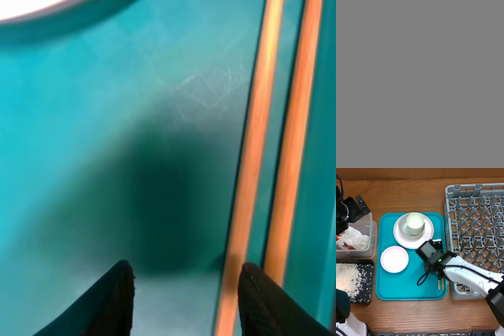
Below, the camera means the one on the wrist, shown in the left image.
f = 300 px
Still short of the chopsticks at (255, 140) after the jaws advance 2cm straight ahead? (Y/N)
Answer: Y.
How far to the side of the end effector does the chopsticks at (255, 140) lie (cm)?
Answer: right 2.6
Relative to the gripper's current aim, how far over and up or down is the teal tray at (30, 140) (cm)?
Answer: left 5.8, up 3.3
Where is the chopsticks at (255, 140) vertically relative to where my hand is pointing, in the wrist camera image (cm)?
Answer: up 3.4
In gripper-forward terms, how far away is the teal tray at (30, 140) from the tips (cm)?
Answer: 3.4
